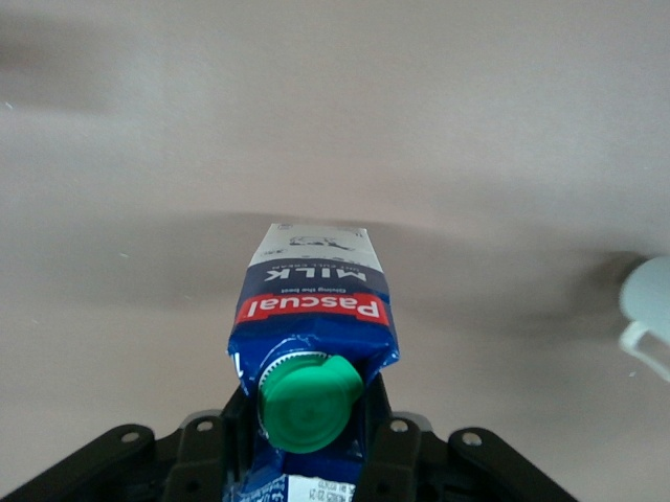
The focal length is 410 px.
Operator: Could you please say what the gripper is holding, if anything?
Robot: The gripper is holding a blue Pascual milk carton between its black fingers.
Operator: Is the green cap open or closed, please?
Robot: Closed
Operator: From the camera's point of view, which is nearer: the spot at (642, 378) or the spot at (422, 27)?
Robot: The nearer one is the spot at (422, 27).
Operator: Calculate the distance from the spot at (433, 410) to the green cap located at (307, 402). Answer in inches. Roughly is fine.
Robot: I get 15 inches.
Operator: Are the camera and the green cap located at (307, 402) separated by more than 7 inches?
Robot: No
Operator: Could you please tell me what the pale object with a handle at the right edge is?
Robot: It is a pale cup or mug, partly out of view.
